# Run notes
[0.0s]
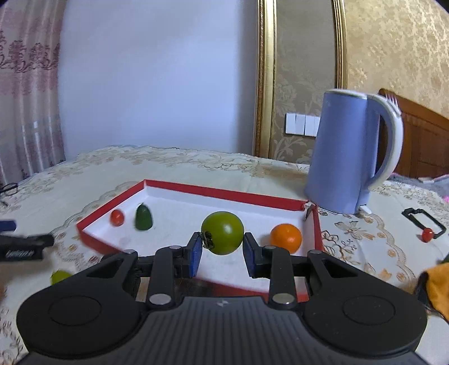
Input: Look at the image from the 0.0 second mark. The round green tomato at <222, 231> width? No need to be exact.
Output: about 3 cm
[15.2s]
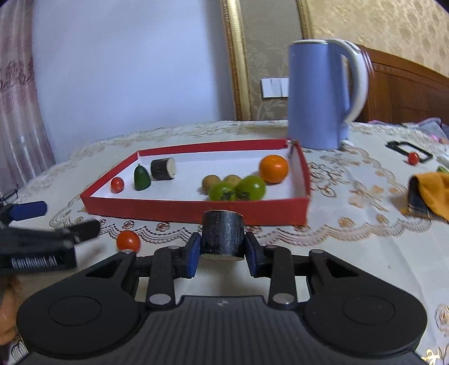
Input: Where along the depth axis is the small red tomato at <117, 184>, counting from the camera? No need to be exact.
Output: about 32 cm
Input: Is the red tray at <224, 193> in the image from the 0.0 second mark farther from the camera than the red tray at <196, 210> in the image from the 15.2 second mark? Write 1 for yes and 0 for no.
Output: 1
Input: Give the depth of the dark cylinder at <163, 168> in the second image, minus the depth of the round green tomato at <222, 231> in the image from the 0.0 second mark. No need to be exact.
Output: 20 cm
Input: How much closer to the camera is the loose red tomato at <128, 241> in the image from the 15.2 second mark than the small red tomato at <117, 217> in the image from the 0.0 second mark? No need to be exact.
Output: 11 cm
